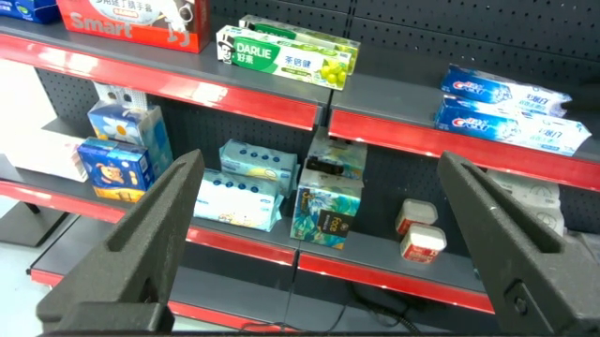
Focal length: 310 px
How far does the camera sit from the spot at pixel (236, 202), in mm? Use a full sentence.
The estimated depth of the spot at pixel (236, 202) from the camera is 717 millimetres.
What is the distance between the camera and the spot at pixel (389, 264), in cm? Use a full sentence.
The spot at pixel (389, 264) lies at roughly 74.7 centimetres from the camera.
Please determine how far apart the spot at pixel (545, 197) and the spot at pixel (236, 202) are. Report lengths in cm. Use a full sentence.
The distance of the spot at pixel (545, 197) from the spot at pixel (236, 202) is about 76.7 centimetres.
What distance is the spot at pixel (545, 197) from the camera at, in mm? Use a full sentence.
The camera sees the spot at pixel (545, 197) at a depth of 771 millimetres.
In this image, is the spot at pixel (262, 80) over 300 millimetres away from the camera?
yes
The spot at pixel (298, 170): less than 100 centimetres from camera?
yes
